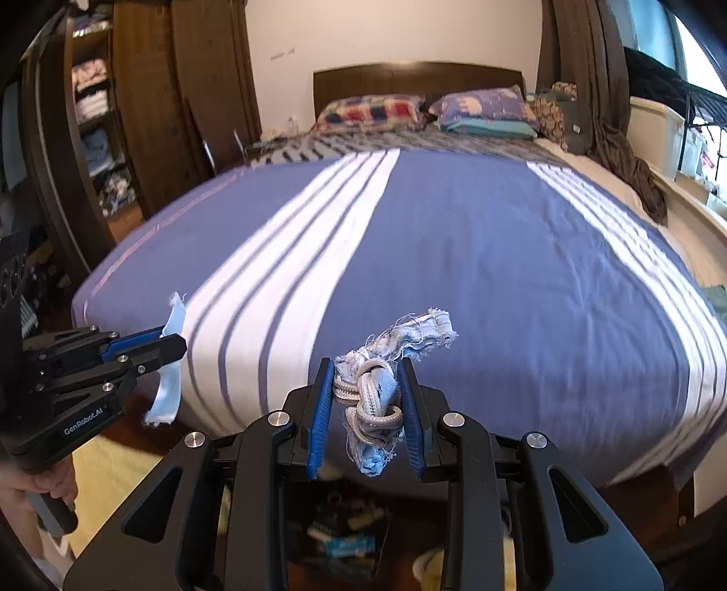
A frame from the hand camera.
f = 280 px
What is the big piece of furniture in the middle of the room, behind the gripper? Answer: Bed
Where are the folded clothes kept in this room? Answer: on the wardrobe shelves
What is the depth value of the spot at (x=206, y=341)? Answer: Approximately 274 mm
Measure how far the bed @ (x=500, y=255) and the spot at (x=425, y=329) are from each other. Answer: Approximately 246 mm
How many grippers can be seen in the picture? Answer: Two
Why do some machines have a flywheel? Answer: A flywheel stores spinning energy and helps keep the machine's speed steady.
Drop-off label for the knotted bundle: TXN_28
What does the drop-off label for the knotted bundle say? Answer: TXN_28
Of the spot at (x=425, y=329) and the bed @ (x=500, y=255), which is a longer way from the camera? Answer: The bed @ (x=500, y=255)
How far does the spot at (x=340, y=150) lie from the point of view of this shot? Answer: Approximately 1083 mm
